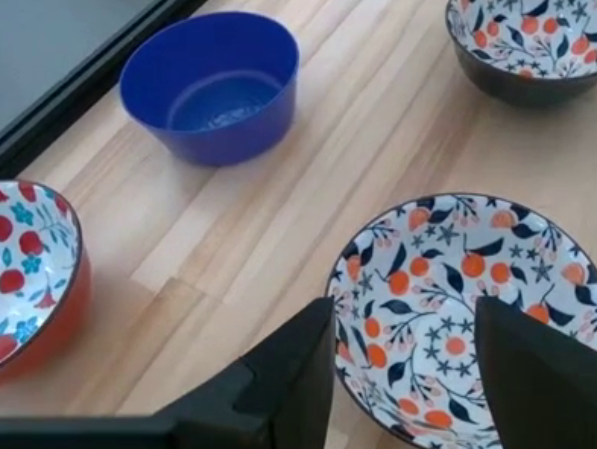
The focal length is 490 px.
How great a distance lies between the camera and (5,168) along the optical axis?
36.9 centimetres

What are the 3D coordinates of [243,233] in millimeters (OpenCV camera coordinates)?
(-33, 6, 311)

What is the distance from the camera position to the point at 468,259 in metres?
0.246

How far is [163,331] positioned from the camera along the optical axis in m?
0.284

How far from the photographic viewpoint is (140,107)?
348 millimetres

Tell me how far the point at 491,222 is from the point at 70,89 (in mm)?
326

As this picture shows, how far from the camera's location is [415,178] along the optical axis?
311 mm

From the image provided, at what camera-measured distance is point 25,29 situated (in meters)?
2.134

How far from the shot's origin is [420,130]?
0.333 metres

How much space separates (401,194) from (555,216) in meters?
0.094

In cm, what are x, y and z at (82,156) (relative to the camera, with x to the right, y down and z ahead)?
(-15.2, -4.9, 37.5)

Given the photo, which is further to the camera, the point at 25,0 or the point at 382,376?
the point at 25,0

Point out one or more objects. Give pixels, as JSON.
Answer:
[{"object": "patterned bowl", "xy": [465, 317]}]

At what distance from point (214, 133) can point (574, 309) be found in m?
0.221

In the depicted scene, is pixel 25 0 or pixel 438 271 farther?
pixel 25 0

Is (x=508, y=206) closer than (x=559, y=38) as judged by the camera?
Yes

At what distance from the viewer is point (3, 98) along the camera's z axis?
6.249 feet

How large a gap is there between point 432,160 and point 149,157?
19.6 centimetres
